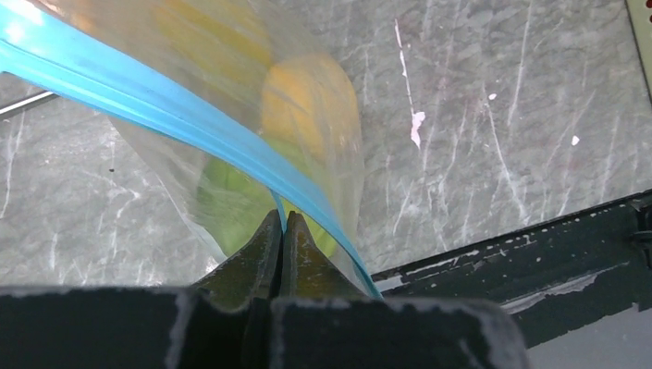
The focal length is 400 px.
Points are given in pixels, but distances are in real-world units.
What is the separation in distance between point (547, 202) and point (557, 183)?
2.2 centimetres

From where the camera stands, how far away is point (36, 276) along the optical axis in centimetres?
29.0

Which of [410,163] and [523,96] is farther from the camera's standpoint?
[523,96]

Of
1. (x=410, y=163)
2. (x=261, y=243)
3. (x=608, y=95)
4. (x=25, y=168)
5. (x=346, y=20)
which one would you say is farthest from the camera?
(x=608, y=95)

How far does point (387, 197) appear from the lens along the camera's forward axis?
362 mm

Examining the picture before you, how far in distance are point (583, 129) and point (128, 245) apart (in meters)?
0.442

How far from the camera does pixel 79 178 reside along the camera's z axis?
29.2 centimetres

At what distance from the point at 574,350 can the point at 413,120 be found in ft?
0.995

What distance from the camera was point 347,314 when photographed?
33 millimetres

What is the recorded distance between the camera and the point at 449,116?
1.218ft

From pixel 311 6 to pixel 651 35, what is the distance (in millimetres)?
341

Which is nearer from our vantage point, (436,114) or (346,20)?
(346,20)

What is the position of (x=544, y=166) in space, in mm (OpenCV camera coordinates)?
(216, -19, 405)

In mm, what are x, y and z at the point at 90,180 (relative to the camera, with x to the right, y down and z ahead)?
(-180, -3, 294)

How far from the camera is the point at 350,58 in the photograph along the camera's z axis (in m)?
0.340

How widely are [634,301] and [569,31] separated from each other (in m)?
0.298

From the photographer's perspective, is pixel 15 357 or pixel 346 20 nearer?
pixel 15 357

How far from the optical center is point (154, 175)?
0.305 metres

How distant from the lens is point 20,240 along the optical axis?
0.285m

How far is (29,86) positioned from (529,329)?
0.494m

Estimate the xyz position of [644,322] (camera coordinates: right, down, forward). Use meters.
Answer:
(0.348, 0.151, 0.456)

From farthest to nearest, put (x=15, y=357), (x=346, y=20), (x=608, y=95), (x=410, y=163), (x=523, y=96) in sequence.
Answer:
1. (x=608, y=95)
2. (x=523, y=96)
3. (x=410, y=163)
4. (x=346, y=20)
5. (x=15, y=357)

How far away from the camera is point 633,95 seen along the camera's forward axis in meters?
0.427
